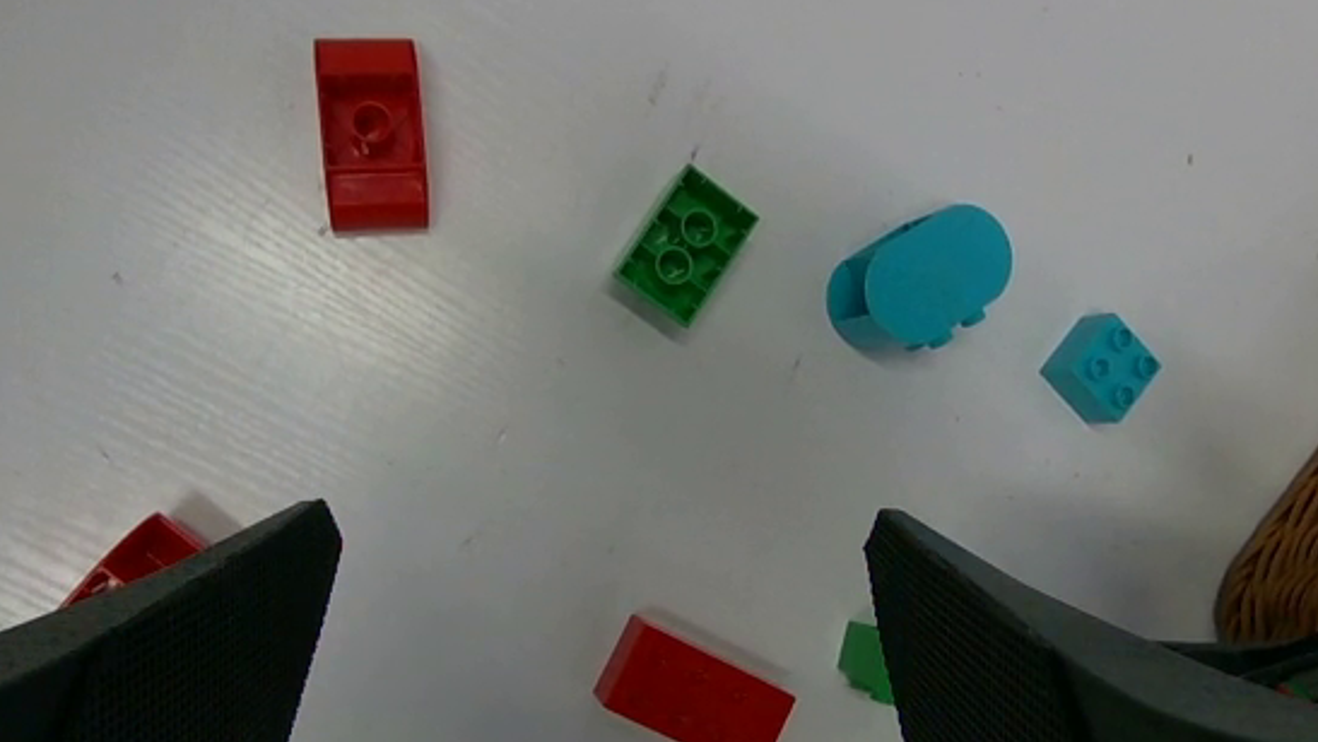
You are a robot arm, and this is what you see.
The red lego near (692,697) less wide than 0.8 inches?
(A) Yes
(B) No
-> B
